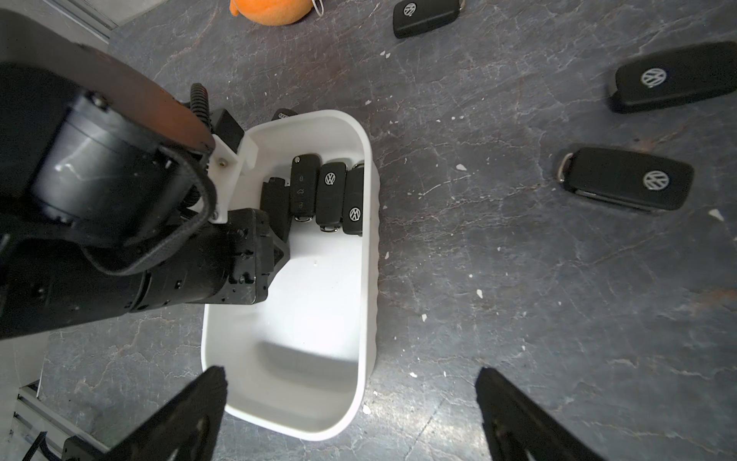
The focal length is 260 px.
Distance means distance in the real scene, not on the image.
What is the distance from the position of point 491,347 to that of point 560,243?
3.68 inches

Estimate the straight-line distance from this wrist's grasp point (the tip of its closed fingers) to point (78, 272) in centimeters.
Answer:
12.6

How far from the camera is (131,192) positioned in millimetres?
103

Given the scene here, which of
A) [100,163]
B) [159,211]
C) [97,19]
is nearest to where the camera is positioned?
[100,163]

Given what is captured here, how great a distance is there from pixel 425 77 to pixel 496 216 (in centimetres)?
14.9

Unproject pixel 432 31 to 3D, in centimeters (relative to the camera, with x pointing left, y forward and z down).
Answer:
(-8.0, 26.6, -19.1)

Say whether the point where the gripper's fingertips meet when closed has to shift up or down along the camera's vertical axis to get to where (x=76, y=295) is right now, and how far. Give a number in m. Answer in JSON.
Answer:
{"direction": "up", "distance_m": 0.024}

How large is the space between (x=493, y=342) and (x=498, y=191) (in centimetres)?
11.7

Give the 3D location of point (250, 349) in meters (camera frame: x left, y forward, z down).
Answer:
(0.110, 0.272, 0.116)

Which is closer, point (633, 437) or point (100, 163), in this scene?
point (100, 163)

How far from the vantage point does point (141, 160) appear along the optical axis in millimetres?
99

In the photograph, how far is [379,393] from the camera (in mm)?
237

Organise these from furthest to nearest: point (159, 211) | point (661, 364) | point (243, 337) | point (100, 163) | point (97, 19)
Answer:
point (97, 19), point (243, 337), point (661, 364), point (159, 211), point (100, 163)

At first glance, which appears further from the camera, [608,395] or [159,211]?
[608,395]

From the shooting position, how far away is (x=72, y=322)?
0.381 ft

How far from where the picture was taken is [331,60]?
1.022ft

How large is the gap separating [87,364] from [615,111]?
73.8 centimetres

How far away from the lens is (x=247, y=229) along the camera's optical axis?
19.0cm

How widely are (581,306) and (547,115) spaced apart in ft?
0.476

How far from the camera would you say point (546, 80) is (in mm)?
220

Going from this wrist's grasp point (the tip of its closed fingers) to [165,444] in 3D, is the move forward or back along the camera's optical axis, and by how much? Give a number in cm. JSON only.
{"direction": "back", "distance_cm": 3.0}

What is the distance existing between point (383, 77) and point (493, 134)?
0.424 feet

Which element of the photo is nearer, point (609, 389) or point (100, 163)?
point (100, 163)

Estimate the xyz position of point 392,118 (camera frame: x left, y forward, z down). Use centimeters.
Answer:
(-4.0, 27.0, -11.0)

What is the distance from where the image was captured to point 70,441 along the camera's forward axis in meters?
0.394

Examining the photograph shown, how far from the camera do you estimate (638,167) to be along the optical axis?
0.179 metres

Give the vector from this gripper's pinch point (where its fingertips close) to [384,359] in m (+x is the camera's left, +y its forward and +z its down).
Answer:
(-0.027, 0.145, 0.060)
